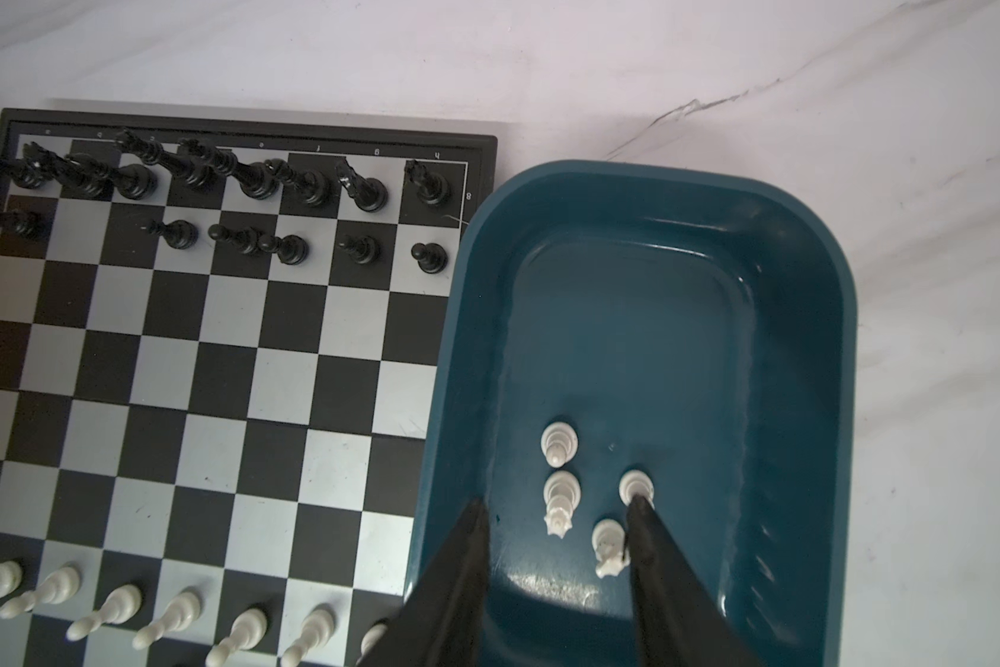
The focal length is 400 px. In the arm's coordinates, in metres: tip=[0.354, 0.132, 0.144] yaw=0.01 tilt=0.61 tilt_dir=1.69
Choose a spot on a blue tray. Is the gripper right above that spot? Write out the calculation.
Blue tray: pixel (653, 309)
Where the gripper would land: (567, 425)
Error right in the picture ~ 0.050 m
Error up in the picture ~ 0.059 m
Picture right, in the arm's axes = (cos(yaw), sin(yaw)) = (cos(0.01), sin(0.01)) = (1.000, 0.010)
Picture up, in the arm's axes = (-sin(yaw), cos(yaw)) = (-0.010, 1.000)
Move = error right * picture right + error up * picture up = 0.050 * (1.000, 0.010) + 0.059 * (-0.010, 1.000) = (0.049, 0.059) m
Target = tip + move = (0.354, 0.132) + (0.049, 0.059) = (0.403, 0.191) m
Distance to move = sqrt(0.049**2 + 0.059**2) = 0.077 m
Lined up (within 0.02 m)? 0.077 >= 0.02, so no
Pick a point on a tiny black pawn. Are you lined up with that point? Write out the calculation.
Tiny black pawn: pixel (428, 253)
Where the gripper would land: (567, 425)
Error right in the picture ~ -0.068 m
Error up in the picture ~ 0.084 m
Picture right, in the arm's axes = (cos(yaw), sin(yaw)) = (cos(0.01), sin(0.01)) = (1.000, 0.010)
Picture up, in the arm's axes = (-sin(yaw), cos(yaw)) = (-0.010, 1.000)
Move = error right * picture right + error up * picture up = -0.068 * (1.000, 0.010) + 0.084 * (-0.010, 1.000) = (-0.069, 0.083) m
Target = tip + move = (0.354, 0.132) + (-0.069, 0.083) = (0.285, 0.215) m
Distance to move = sqrt((-0.069)**2 + 0.083**2) = 0.108 m
Lined up (within 0.02 m)? 0.108 >= 0.02, so no
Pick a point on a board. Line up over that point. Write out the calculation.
Board: pixel (215, 383)
Where the gripper would land: (567, 425)
Error right in the picture ~ -0.194 m
Error up in the picture ~ 0.021 m
Picture right, in the arm's axes = (cos(yaw), sin(yaw)) = (cos(0.01), sin(0.01)) = (1.000, 0.010)
Picture up, in the arm's axes = (-sin(yaw), cos(yaw)) = (-0.010, 1.000)
Move = error right * picture right + error up * picture up = -0.194 * (1.000, 0.010) + 0.021 * (-0.010, 1.000) = (-0.194, 0.019) m
Target = tip + move = (0.354, 0.132) + (-0.194, 0.019) = (0.160, 0.151) m
Distance to move = sqrt((-0.194)**2 + 0.019**2) = 0.195 m
Lined up before the move (within 0.02 m)? 0.195 >= 0.02, so no
